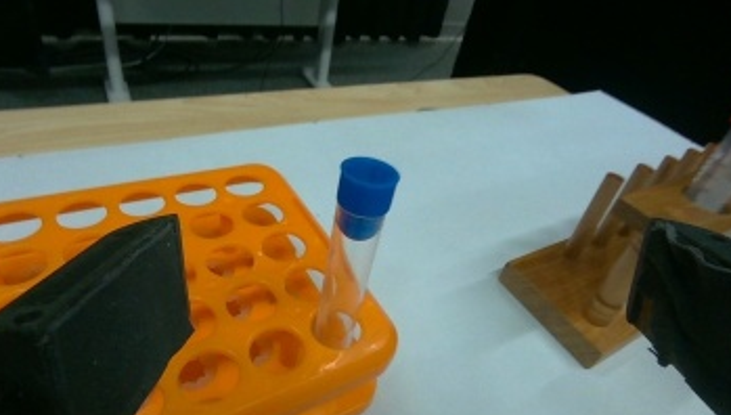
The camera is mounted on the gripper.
Q1. farther from camera: the point at (223, 63) or the point at (19, 28)?
A1. The point at (223, 63).

Q2. What distance is the point at (633, 141) from the camera at?
A2. 47.2 cm.

Q3. In this picture, how far from the camera is the point at (344, 212)?
A3. 12.7 cm.

Q4. Say which is more distant from the camera: the point at (530, 359) or the point at (721, 84).
A4. The point at (721, 84).

Q5. Tell me if the point at (644, 363) is beyond 40 cm from the camera. Return a boolean.
A5. False

Q6. Tell me how far it is between the point at (344, 212) and the point at (633, 141).
A6. 45.2 cm.

